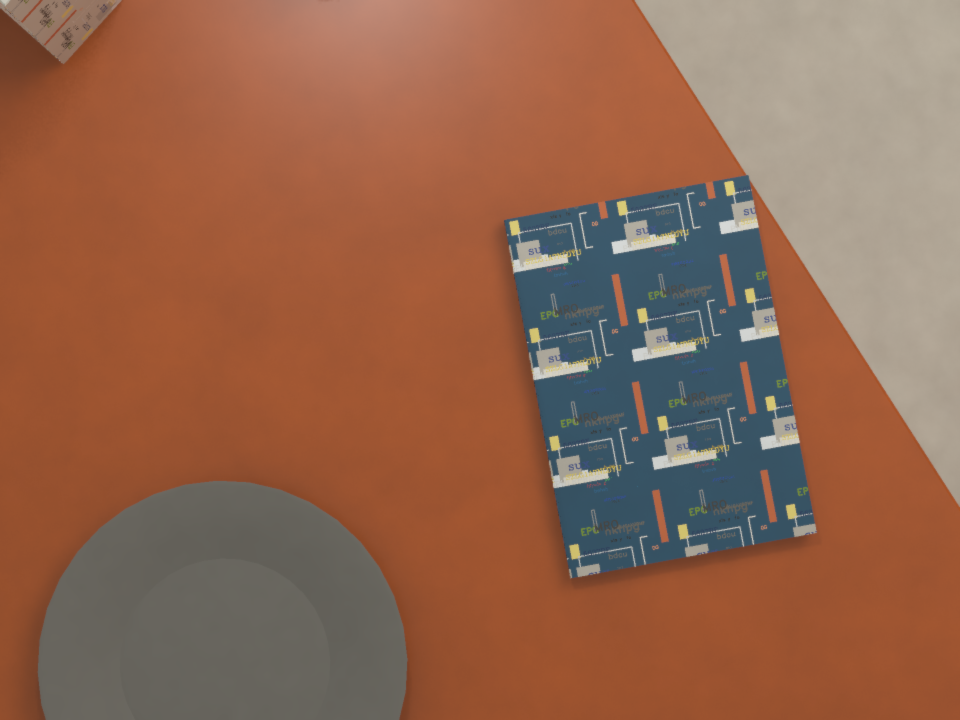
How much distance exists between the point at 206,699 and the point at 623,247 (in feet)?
1.326

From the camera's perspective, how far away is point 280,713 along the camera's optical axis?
1672 millimetres

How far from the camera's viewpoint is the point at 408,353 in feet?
5.538

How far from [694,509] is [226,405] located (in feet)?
1.037

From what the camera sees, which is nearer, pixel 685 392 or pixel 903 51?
pixel 685 392

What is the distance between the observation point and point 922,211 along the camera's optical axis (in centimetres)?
244.8

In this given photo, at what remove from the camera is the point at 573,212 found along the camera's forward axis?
5.516 feet

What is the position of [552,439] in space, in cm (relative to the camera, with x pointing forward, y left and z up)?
(167.4, -4.8, -5.2)

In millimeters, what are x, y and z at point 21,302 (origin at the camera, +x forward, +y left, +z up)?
(1690, 304, 38)

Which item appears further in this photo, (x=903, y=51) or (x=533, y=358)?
(x=903, y=51)

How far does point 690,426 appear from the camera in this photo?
1.674 m

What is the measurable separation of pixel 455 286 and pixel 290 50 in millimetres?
192

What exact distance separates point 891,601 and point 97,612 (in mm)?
521

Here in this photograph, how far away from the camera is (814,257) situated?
96.31 inches

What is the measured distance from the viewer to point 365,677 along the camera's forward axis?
1.665 meters

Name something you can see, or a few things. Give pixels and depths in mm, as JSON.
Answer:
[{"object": "book", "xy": [659, 376], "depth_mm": 1676}]

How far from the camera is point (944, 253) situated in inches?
96.30

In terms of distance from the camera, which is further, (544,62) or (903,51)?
(903,51)
